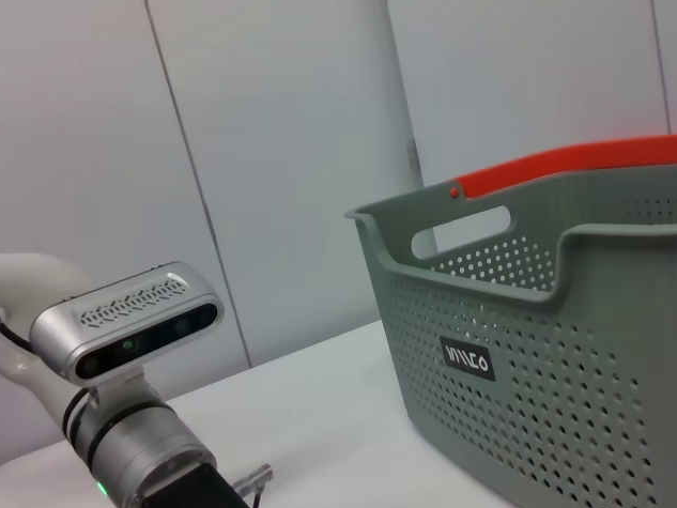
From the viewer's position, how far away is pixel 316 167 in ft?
2.922

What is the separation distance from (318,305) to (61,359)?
0.564 m

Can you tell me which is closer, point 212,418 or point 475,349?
point 475,349

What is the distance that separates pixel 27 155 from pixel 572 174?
1.963 ft

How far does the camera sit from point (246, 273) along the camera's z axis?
876 mm

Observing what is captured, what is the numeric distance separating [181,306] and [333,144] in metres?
0.535

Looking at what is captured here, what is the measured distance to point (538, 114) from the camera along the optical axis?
68.7cm

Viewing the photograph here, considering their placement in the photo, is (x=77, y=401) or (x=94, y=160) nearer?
(x=77, y=401)

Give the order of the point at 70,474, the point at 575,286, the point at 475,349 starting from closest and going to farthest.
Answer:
1. the point at 575,286
2. the point at 475,349
3. the point at 70,474

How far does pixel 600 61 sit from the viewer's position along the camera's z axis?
597 mm

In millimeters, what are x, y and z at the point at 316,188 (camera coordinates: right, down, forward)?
(-31, -90, 895)

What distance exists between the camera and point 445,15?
30.62 inches

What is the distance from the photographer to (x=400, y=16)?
0.858 metres

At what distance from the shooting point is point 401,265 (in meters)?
0.465

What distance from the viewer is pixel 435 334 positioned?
1.461 ft

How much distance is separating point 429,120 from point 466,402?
1.693 feet

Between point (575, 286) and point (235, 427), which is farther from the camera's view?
point (235, 427)

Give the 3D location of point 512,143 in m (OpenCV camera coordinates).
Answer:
(0.198, -0.125, 0.736)

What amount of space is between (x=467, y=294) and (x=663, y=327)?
129mm

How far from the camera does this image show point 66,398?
445 mm

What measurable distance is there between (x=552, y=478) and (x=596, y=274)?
0.143 metres

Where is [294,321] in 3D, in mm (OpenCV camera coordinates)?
(-62, 95, 910)

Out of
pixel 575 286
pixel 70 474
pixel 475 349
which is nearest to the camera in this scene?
pixel 575 286
